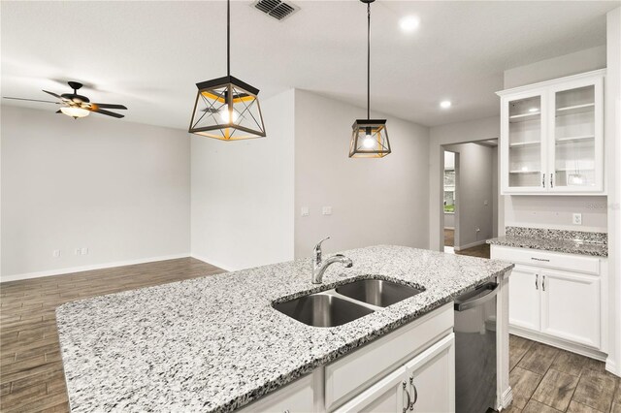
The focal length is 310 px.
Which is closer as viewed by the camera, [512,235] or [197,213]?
[512,235]

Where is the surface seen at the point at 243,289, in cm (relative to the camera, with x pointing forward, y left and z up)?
(161, 35, -43)

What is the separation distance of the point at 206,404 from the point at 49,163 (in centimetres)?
668

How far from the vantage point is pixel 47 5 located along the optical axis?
2.39m

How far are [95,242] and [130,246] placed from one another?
2.03 ft

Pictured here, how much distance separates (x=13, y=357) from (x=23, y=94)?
12.5 feet

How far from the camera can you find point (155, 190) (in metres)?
6.77

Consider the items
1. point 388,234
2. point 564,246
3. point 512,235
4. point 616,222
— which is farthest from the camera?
point 388,234

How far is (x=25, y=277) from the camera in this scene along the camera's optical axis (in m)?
5.39

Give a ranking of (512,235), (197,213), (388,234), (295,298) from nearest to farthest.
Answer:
(295,298) → (512,235) → (388,234) → (197,213)

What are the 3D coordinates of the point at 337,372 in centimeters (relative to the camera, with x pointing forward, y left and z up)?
(104, -9, -56)

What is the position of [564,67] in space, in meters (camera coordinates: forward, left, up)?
(3.19, -2.61, 1.43)

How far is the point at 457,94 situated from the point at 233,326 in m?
4.56

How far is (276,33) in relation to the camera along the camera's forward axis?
9.13 ft

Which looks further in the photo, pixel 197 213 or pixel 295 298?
pixel 197 213

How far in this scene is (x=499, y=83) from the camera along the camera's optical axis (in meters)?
4.04

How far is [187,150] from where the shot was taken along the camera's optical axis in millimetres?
7211

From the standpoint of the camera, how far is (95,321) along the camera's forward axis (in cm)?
123

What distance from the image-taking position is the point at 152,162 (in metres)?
6.68

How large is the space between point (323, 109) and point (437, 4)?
232cm

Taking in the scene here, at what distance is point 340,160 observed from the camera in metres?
4.75

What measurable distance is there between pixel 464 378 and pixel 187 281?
5.34 feet

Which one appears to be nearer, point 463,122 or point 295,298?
point 295,298
